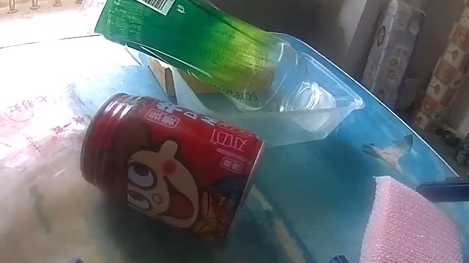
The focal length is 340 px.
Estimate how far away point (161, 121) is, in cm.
16.3
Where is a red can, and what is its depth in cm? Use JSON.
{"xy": [183, 167], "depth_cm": 16.0}
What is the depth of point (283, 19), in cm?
108.5
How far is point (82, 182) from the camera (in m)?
0.204
